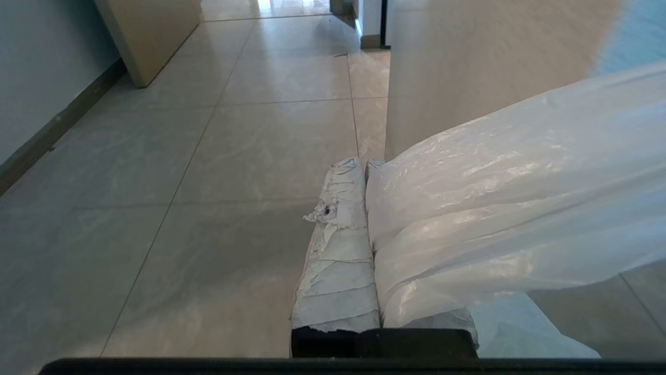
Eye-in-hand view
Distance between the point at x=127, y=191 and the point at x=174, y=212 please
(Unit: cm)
Approximately 22.6 cm.
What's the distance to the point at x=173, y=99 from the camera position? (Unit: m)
Approximately 1.603 m.
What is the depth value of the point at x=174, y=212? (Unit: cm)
Approximately 105.5 cm.
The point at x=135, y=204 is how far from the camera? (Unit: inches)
That's 42.7 in.
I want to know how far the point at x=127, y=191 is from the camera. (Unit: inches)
Roughly 44.8 in from the viewpoint.
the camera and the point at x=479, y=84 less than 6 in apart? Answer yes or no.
No.
